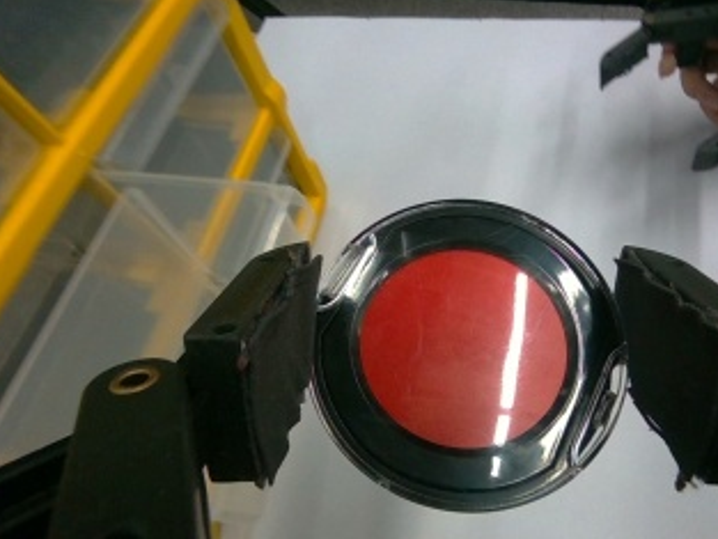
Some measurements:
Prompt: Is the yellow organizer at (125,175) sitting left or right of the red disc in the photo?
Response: left

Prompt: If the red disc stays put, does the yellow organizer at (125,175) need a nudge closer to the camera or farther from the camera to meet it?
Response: closer

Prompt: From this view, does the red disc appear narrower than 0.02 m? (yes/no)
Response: no

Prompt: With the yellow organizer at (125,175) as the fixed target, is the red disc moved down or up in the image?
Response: up

